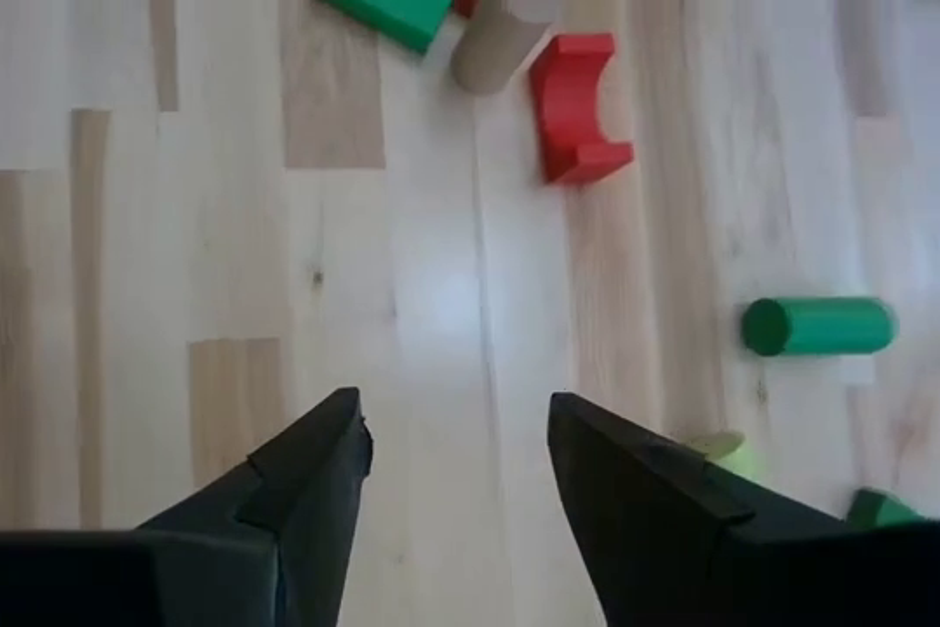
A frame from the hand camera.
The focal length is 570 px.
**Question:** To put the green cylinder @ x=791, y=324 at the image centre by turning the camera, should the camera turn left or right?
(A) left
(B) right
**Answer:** (B)

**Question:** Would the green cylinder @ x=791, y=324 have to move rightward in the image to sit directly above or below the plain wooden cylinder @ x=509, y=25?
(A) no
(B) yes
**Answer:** (A)

